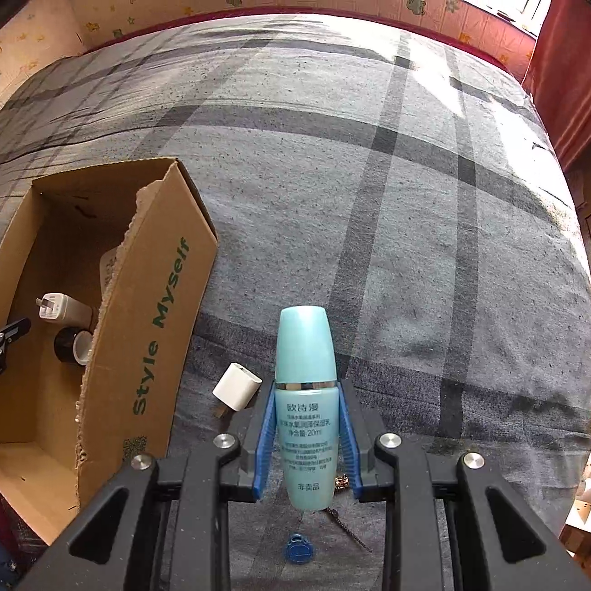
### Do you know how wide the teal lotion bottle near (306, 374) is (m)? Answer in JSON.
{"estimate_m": 0.024}

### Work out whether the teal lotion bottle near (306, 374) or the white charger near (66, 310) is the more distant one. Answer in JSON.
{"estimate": "white charger"}

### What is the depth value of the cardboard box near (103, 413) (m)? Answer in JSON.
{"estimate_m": 0.121}

